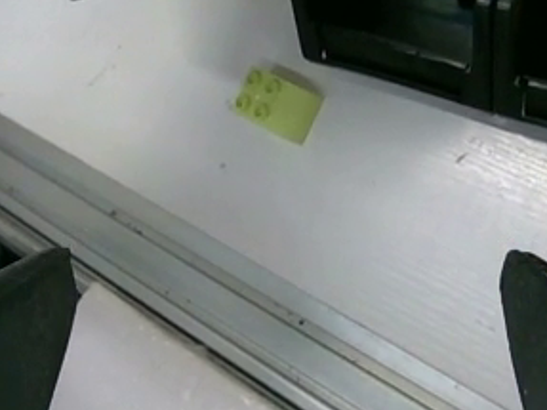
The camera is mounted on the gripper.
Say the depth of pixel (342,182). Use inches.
Roughly 17.4 in.
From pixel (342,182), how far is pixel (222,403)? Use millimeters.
153 mm or so.
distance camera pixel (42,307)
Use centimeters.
About 13.6 cm.
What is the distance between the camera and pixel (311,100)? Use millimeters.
Estimated at 452 mm.
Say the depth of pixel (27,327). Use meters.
Depth: 0.129 m.
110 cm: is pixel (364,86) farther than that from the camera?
No.
